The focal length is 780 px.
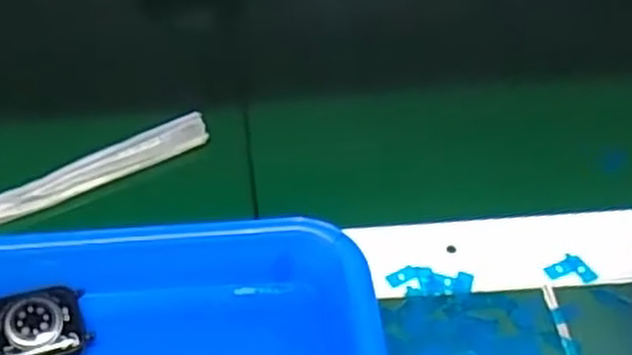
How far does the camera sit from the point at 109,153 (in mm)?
416

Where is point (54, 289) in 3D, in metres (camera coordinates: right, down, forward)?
(-0.117, 0.050, 0.336)

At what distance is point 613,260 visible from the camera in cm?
38.4

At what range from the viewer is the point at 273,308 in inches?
13.46

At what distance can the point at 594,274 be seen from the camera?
37.8cm

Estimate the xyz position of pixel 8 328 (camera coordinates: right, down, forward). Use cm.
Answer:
(-13.1, 6.5, 31.7)

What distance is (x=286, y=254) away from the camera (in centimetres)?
34.9

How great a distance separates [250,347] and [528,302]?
0.418ft

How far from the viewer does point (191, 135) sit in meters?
0.425

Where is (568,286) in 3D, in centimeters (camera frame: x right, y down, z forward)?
(11.3, 5.0, 37.3)

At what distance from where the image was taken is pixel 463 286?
0.370m

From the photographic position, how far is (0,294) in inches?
13.21

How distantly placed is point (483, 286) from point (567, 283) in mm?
38

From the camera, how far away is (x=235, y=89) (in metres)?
1.169
